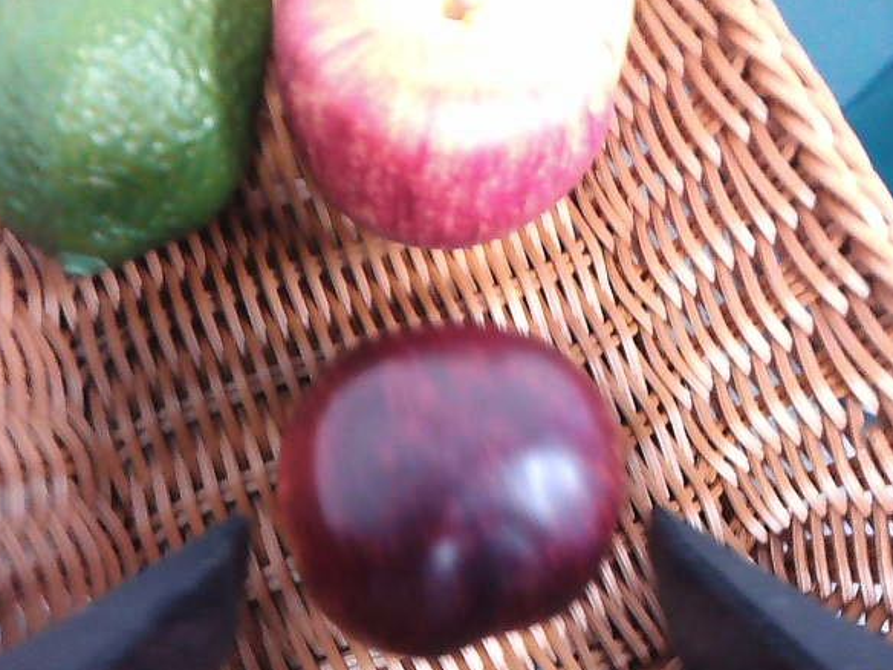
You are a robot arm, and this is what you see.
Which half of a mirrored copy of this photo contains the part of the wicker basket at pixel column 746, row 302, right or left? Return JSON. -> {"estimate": "left"}
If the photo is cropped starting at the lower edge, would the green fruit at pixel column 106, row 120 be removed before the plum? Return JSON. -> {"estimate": "no"}
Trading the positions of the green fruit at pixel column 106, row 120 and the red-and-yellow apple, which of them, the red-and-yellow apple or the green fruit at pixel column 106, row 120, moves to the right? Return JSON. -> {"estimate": "the green fruit"}
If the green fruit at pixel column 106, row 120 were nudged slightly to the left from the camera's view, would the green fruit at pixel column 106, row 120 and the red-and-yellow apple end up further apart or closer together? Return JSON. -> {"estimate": "further apart"}
